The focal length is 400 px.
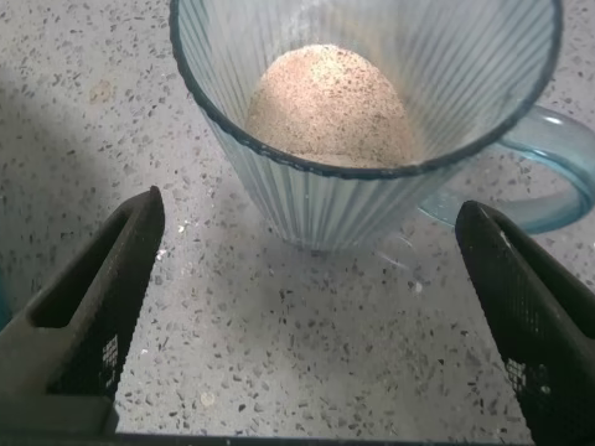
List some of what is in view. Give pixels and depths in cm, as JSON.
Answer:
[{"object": "cup", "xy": [341, 197], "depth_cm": 8.9}]

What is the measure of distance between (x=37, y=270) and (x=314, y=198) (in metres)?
0.152

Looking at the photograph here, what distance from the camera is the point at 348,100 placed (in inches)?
7.46

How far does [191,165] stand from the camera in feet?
0.633

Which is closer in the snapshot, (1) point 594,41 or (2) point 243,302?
(2) point 243,302

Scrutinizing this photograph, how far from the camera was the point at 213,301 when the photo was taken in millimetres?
175

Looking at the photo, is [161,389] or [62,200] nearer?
[161,389]

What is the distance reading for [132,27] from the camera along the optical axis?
215mm

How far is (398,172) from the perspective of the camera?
0.249ft

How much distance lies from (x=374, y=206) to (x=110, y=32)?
0.196 meters

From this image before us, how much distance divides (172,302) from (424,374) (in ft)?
0.363

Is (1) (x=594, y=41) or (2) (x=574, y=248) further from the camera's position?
(1) (x=594, y=41)

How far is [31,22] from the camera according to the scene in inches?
8.55

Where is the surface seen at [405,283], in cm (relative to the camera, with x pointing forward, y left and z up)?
(17.7, -4.7, -2.6)

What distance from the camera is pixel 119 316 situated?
89 mm

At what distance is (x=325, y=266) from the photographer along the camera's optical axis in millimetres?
178

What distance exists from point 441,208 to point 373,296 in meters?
0.051

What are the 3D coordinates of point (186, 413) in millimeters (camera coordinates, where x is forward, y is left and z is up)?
(162, 46, -79)
